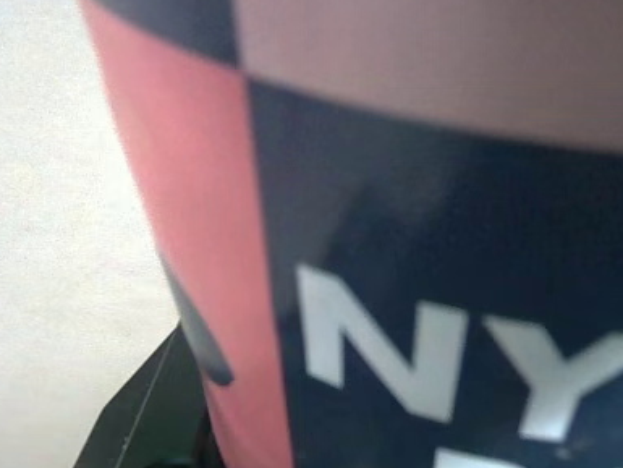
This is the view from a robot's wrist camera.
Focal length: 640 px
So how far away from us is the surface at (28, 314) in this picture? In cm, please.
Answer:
12.2
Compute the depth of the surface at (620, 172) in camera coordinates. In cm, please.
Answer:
3.3
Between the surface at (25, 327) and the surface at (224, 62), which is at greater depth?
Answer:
surface at (25, 327)
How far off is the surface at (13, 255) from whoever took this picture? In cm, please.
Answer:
12.9
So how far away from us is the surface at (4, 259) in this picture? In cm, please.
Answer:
12.8
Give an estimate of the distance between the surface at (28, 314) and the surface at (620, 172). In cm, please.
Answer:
11.4
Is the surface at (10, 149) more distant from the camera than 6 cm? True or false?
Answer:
true
